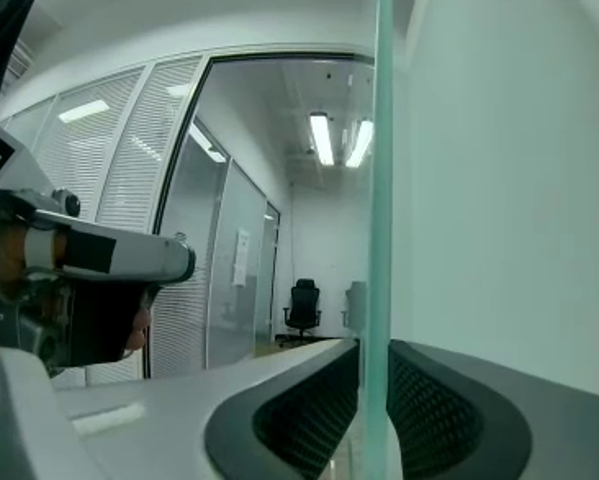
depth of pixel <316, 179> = 4.29 meters.
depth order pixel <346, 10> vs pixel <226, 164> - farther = Pixel <226, 164>.
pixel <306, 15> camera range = 1.06 meters.
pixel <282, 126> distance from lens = 3.42 meters.
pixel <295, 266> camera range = 4.16 meters.
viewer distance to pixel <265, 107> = 2.97 meters.
